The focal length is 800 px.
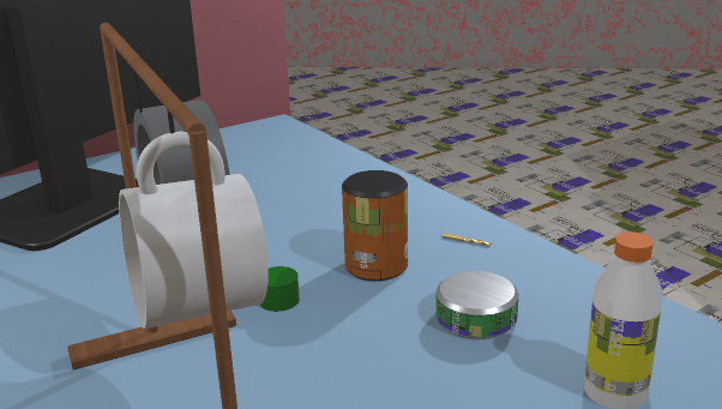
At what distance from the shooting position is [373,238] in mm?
881

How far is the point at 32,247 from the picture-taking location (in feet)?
3.279

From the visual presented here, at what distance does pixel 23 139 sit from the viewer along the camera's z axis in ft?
3.404

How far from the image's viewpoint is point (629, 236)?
658 mm

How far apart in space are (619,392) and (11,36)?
0.812 m

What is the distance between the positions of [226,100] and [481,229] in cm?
58.7

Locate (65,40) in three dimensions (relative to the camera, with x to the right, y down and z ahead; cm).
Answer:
(-38.8, -21.6, 106.4)

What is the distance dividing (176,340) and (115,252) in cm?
23.2

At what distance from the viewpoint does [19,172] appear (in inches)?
48.87

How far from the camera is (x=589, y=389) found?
2.312 feet

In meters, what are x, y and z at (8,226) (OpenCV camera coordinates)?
(-0.452, 0.028, 1.048)

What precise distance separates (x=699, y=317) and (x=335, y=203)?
50.1 centimetres

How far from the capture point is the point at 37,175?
1232 millimetres

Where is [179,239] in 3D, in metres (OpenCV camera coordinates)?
(-0.110, 0.021, 0.488)

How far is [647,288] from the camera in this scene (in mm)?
647

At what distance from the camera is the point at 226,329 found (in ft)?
1.579

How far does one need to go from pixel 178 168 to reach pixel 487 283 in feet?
1.239
